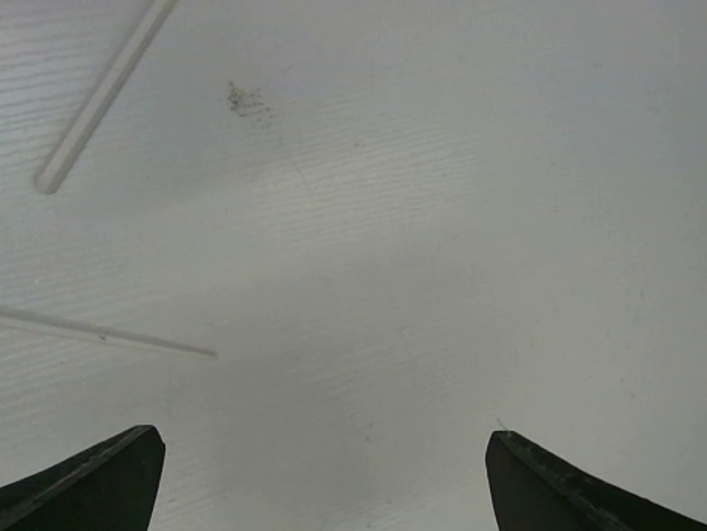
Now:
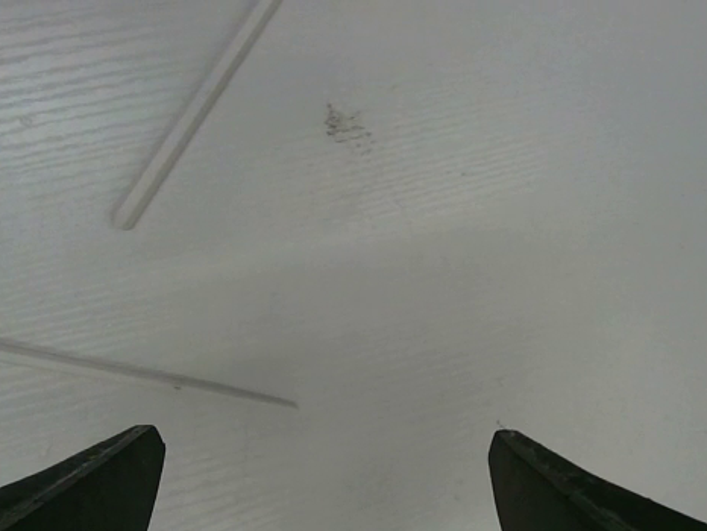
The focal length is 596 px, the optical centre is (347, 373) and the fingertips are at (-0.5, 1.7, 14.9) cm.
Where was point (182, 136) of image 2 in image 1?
[98, 109]
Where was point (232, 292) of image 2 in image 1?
[151, 250]
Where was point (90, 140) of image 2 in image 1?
[12, 112]
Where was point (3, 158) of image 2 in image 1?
out of view
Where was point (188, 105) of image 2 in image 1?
[102, 81]
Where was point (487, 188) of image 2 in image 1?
[379, 158]
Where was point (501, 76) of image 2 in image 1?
[385, 60]
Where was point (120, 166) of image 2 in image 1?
[41, 136]
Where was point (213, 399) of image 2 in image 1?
[137, 350]
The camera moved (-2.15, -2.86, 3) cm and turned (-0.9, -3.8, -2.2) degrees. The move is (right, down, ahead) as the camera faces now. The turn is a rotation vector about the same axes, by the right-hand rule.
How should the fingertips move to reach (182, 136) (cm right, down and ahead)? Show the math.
Same point in image 1: (98, 109)
Lens distortion: small
Corrected for the turn = (98, 109) rotated by (0.9, 3.8, 2.2) degrees = (152, 96)
Shift in y = 96 - 136 = -40 px
Pixels from centre = 96 - 373 = -277 px
Depth = (focal length * move down - pixels from centre * move ahead) / shift = (596 * (-2.86) - (-277) * 3) / (-40) = (-1704.56 - (-831)) / (-40) = -873.56 / (-40) = 21.8 cm
Right of the camera = (x - centre x) * depth / focal length = (182 - 347) * 21.8 / 596 = -6.0 cm
Down from the camera = (y - centre y) * depth / focal length = (136 - 373) * 21.8 / 596 = -8.7 cm
Offset = (right, down, depth) - fingertips = (-6.0, -8.7, 21.8) - (-0.5, 1.7, 14.9) = (-5.5, -10.4, 6.9) cm
Would closing now pinch that exact spot? no
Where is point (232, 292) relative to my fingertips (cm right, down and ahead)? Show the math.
Same point in image 1: (151, 250)
Lens distortion: small
Corrected for the turn = (151, 250) rotated by (0.9, 3.8, 2.2) degrees = (198, 236)
Shift in y = 236 - 292 = -56 px
Pixels from centre = 236 - 373 = -137 px
Depth = (focal length * move down - pixels from centre * move ahead) / shift = (596 * (-2.86) - (-137) * 3) / (-56) = (-1704.56 - (-411)) / (-56) = -1293.56 / (-56) = 23.1 cm
Right of the camera = (x - centre x) * depth / focal length = (232 - 347) * 23.1 / 596 = -4.5 cm
Down from the camera = (y - centre y) * depth / focal length = (292 - 373) * 23.1 / 596 = -3.1 cm
Offset = (right, down, depth) - fingertips = (-4.5, -3.1, 23.1) - (-0.5, 1.7, 14.9) = (-4.0, -4.8, 8.2) cm
Would closing now pinch that exact spot? no
